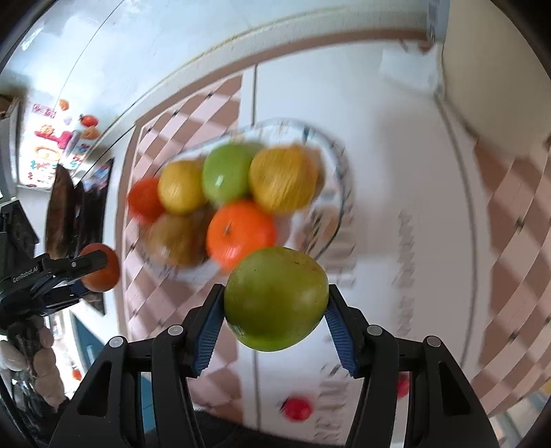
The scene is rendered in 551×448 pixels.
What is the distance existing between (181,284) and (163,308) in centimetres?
6.0

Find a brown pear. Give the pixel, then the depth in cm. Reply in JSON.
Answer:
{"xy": [176, 240], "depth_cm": 18.1}

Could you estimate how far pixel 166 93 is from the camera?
0.316m

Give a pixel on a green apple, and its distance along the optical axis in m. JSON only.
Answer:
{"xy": [226, 172], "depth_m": 0.175}

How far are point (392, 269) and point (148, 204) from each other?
0.272 m

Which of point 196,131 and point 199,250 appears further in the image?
point 196,131

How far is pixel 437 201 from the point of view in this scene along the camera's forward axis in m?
0.149

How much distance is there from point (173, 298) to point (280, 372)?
0.559 ft

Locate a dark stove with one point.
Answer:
(74, 207)

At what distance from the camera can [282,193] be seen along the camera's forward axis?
148 mm

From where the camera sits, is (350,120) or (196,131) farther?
(196,131)

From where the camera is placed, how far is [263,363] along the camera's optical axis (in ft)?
0.656

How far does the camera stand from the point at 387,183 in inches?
6.70

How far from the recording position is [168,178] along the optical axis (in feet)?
0.621

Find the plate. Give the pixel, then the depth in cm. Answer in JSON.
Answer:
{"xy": [339, 193], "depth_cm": 16.1}

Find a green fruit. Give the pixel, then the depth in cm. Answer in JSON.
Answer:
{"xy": [276, 298], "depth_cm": 8.8}

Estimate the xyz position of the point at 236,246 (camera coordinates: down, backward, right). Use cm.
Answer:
(0.9, -16.1, -2.9)

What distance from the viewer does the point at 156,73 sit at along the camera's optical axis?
0.865 feet

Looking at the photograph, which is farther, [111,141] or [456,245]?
[111,141]

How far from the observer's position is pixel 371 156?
17.7 cm

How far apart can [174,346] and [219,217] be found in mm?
122

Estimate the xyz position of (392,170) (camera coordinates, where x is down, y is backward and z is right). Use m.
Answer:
(-0.059, -0.168, 0.109)
